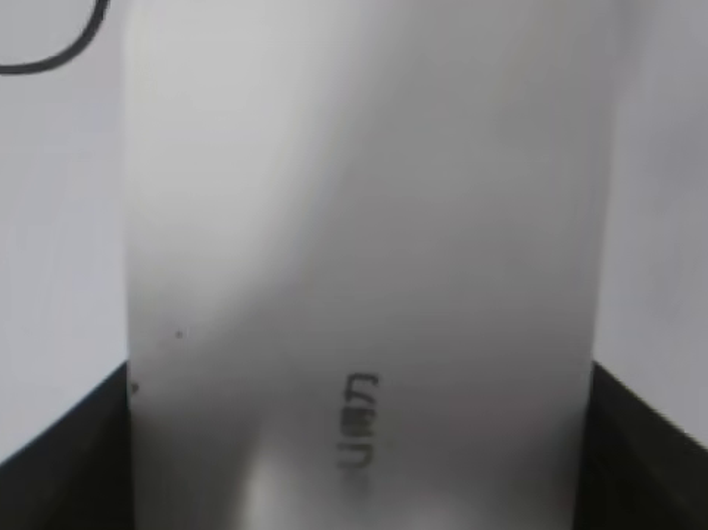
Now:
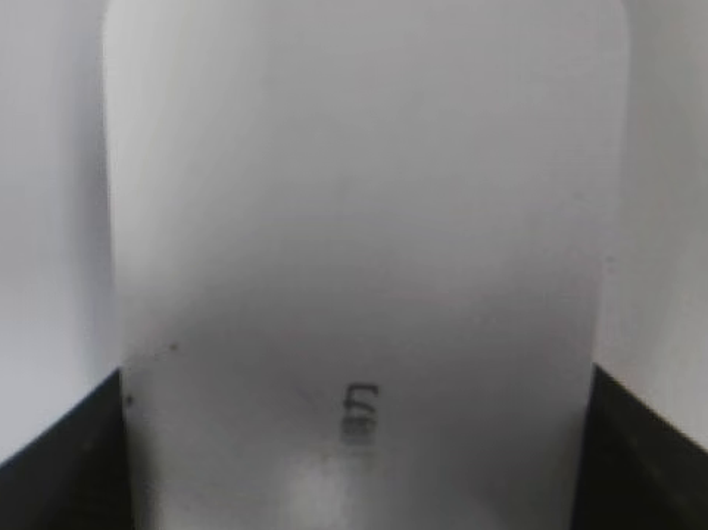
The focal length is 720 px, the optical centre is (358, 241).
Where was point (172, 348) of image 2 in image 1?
moved
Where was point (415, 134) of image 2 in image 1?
out of view
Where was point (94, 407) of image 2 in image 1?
on the gripper
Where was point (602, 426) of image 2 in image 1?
on the gripper
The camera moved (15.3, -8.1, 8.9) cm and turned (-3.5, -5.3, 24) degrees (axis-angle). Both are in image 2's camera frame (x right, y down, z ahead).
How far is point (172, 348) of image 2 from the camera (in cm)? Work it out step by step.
Same point in image 1: it moved, so can't triangulate
Depth ~ 9.0 cm
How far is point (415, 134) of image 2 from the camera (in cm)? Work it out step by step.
Same point in image 1: out of view, so can't triangulate
Depth ~ 8.5 cm
